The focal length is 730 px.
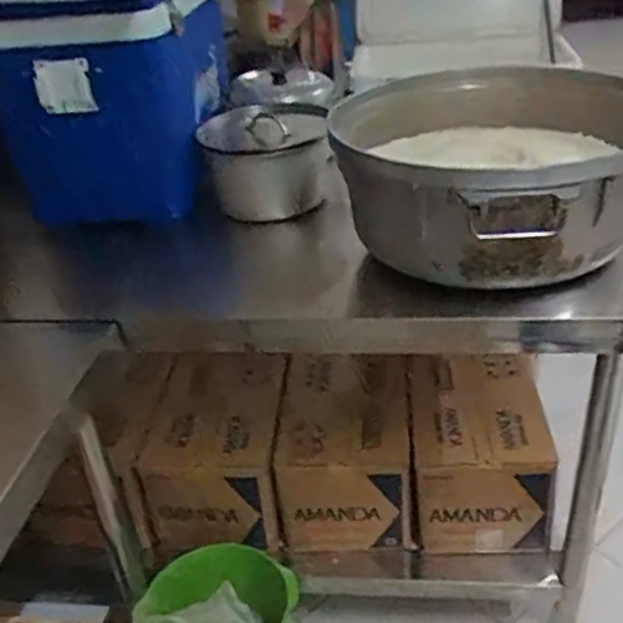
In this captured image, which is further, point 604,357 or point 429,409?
point 429,409

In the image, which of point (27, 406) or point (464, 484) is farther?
point (27, 406)

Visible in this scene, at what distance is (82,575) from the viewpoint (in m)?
1.571

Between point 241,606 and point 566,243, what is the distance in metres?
0.840

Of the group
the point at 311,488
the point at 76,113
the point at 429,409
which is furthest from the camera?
the point at 429,409

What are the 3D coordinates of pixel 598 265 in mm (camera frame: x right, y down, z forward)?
(394, -63, 1001)

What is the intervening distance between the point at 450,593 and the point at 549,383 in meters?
0.468

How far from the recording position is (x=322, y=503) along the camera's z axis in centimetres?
137.6

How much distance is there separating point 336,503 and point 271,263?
1.548ft

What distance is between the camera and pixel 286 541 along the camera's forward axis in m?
1.428

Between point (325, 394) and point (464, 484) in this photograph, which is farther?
point (325, 394)

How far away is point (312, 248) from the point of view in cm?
135.9

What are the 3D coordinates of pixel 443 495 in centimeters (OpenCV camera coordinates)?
(24.3, 34.0, 132.9)

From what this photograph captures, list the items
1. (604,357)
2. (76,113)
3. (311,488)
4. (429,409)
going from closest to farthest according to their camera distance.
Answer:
(604,357) → (76,113) → (311,488) → (429,409)

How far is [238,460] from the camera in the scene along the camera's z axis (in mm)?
1358

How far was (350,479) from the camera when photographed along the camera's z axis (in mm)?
1383

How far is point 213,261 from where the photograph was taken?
129.0cm

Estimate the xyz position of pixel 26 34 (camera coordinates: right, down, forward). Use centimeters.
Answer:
(-44.8, -43.5, 116.5)

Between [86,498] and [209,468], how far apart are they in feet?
1.178

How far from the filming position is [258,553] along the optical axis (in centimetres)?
141.4

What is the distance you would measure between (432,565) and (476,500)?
177 mm

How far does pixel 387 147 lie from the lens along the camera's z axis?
1160 millimetres

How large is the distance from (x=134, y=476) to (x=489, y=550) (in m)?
0.702
